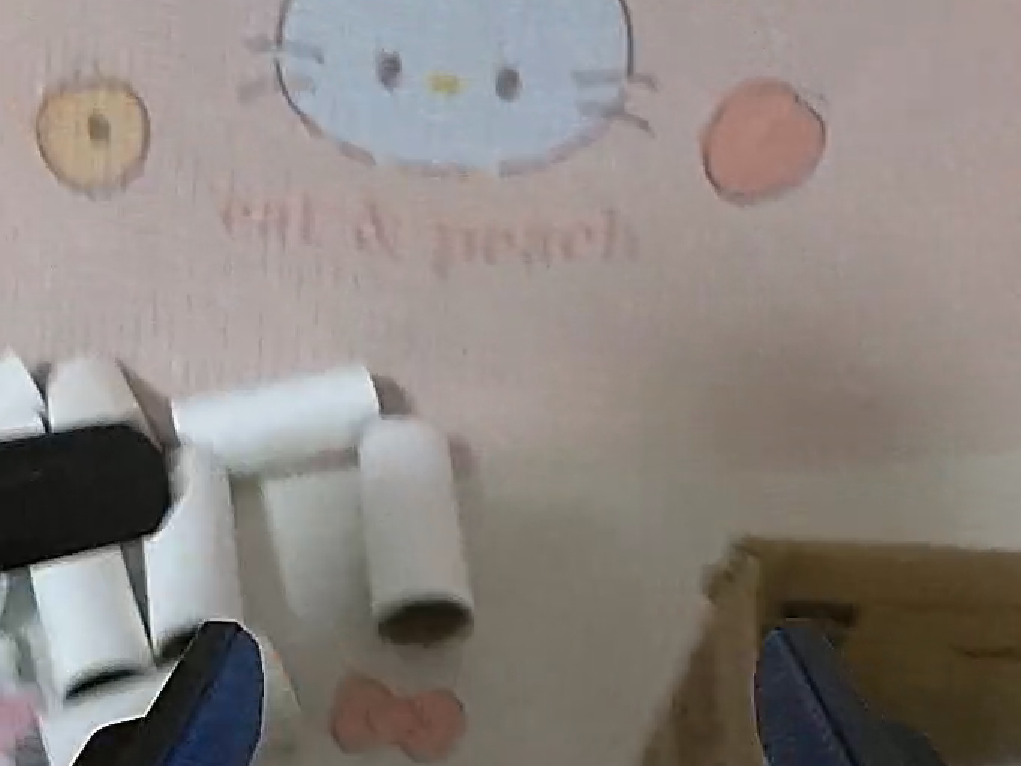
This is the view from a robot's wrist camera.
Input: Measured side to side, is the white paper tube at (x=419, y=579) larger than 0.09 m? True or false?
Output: False.
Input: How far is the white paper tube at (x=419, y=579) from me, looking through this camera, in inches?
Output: 14.8 in, roughly.
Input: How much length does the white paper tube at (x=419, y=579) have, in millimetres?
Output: Around 107 mm long.
